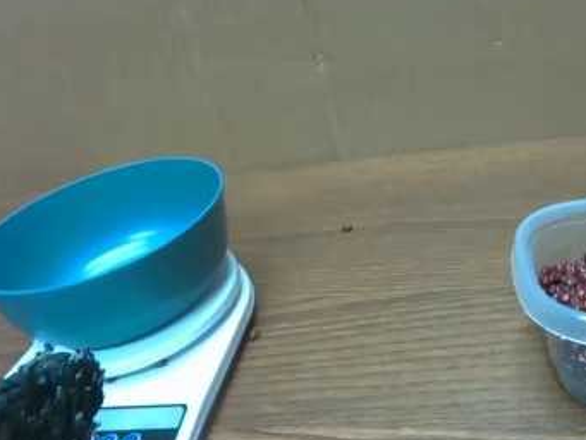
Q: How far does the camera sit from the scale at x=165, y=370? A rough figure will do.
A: Its depth is about 34 centimetres.
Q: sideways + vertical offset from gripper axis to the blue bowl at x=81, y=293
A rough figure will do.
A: Go 16 centimetres left and 11 centimetres down.
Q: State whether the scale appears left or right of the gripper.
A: Looks like left.
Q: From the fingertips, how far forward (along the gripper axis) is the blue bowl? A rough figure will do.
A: 18 centimetres from the fingertips.
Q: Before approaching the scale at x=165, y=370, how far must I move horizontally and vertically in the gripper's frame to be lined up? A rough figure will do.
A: You'd move 13 centimetres left and 18 centimetres down.
